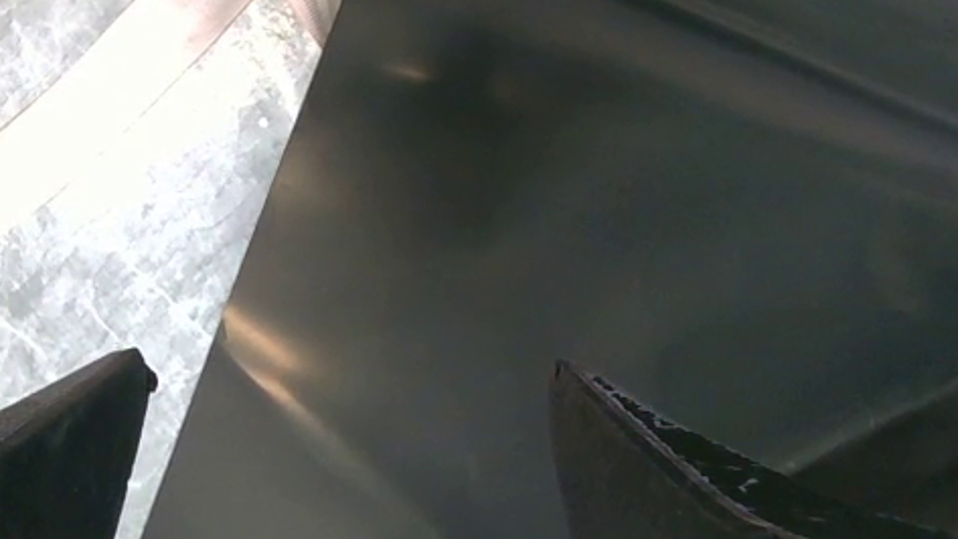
- If the end effector travels 31 centimeters straight along where it's pointed, does it stop short of the cream ribbon strip located at (185, 11)?
(A) No
(B) Yes
- (A)
- Tell me whether the cream ribbon strip located at (185, 11) is left or right of the end effector.
(A) right
(B) left
- (B)
